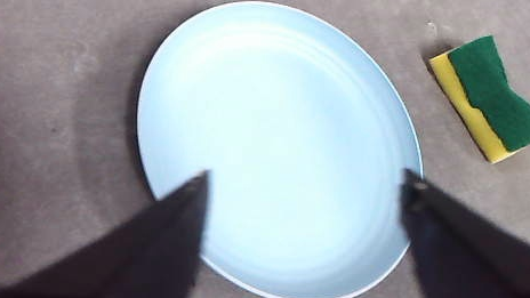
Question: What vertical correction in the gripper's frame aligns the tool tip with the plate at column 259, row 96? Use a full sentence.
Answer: The gripper's vertical error to the plate at column 259, row 96, expressed in its own frame, is 6.1 cm down.

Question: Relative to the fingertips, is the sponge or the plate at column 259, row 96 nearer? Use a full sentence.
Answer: Between the sponge and the plate, the closer to the fingers is the plate.

